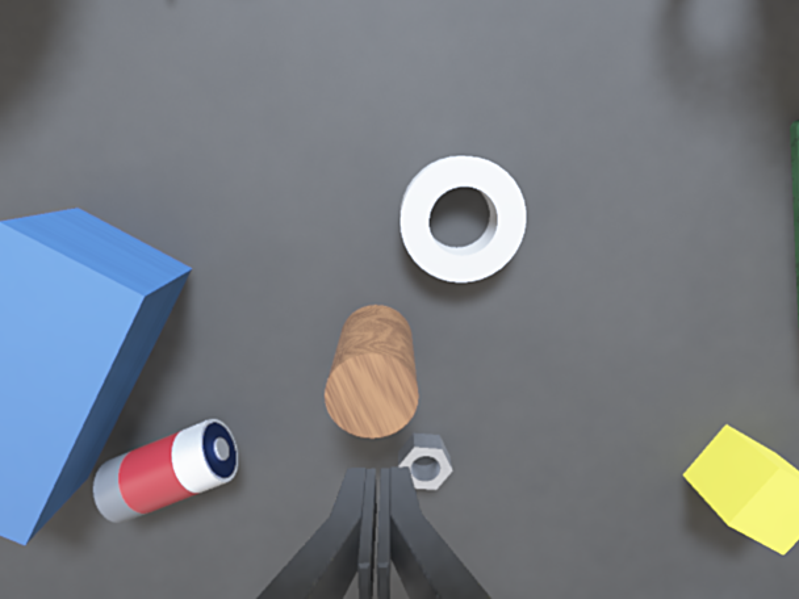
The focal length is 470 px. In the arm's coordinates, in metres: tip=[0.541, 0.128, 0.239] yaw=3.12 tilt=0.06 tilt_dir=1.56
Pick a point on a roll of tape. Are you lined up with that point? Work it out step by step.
Roll of tape: at (492, 239)
Spot straight below the gripper: (386, 302)
Offset right in the image ~ 0.049 m
Offset up in the image ~ 0.036 m
Image right, in the arm's axes = (cos(yaw), sin(yaw)) = (cos(3.12), sin(3.12)) = (-1.000, 0.022)
Image up, in the arm's axes = (-sin(yaw), cos(yaw)) = (-0.022, -1.000)
Move = offset right * image right + offset up * image up = 0.049 * (-1.000, 0.022) + 0.036 * (-0.022, -1.000) = (-0.050, -0.035) m
Goal = tip + move = (0.541, 0.128) + (-0.050, -0.035) = (0.491, 0.093) m
Length of the move = sqrt((-0.050)**2 + (-0.035)**2) = 0.061 m
Lined up (within 0.02 m)? 0.061 >= 0.02, so no
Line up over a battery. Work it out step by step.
Battery: at (166, 472)
Spot straight below the gripper: (386, 302)
Offset right in the image ~ -0.108 m
Offset up in the image ~ -0.075 m
Image right, in the arm's axes = (cos(yaw), sin(yaw)) = (cos(3.12), sin(3.12)) = (-1.000, 0.022)
Image up, in the arm's axes = (-sin(yaw), cos(yaw)) = (-0.022, -1.000)
Move = offset right * image right + offset up * image up = -0.108 * (-1.000, 0.022) + (-0.075) * (-0.022, -1.000) = (0.110, 0.073) m
Goal = tip + move = (0.541, 0.128) + (0.110, 0.073) = (0.651, 0.201) m
Length of the move = sqrt(0.110**2 + 0.073**2) = 0.132 m
Lined up already (within 0.02 m)? 0.132 >= 0.02, so no
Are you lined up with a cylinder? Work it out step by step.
Cylinder: at (373, 373)
Spot straight below the gripper: (386, 302)
Offset right in the image ~ -0.005 m
Offset up in the image ~ -0.010 m
Image right, in the arm's axes = (cos(yaw), sin(yaw)) = (cos(3.12), sin(3.12)) = (-1.000, 0.022)
Image up, in the arm's axes = (-sin(yaw), cos(yaw)) = (-0.022, -1.000)
Move = offset right * image right + offset up * image up = -0.005 * (-1.000, 0.022) + (-0.010) * (-0.022, -1.000) = (0.005, 0.010) m
Goal = tip + move = (0.541, 0.128) + (0.005, 0.010) = (0.546, 0.138) m
Length of the move = sqrt(0.005**2 + 0.010**2) = 0.011 m
Lined up (within 0.02 m)? 0.011 < 0.02, so yes
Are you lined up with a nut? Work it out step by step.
Nut: at (430, 470)
Spot straight below the gripper: (386, 302)
Offset right in the image ~ 0.023 m
Offset up in the image ~ -0.098 m
Image right, in the arm's axes = (cos(yaw), sin(yaw)) = (cos(3.12), sin(3.12)) = (-1.000, 0.022)
Image up, in the arm's axes = (-sin(yaw), cos(yaw)) = (-0.022, -1.000)
Move = offset right * image right + offset up * image up = 0.023 * (-1.000, 0.022) + (-0.098) * (-0.022, -1.000) = (-0.021, 0.099) m
Goal = tip + move = (0.541, 0.128) + (-0.021, 0.099) = (0.520, 0.227) m
Length of the move = sqrt((-0.021)**2 + 0.099**2) = 0.101 m
Lined up (within 0.02 m)? 0.101 >= 0.02, so no
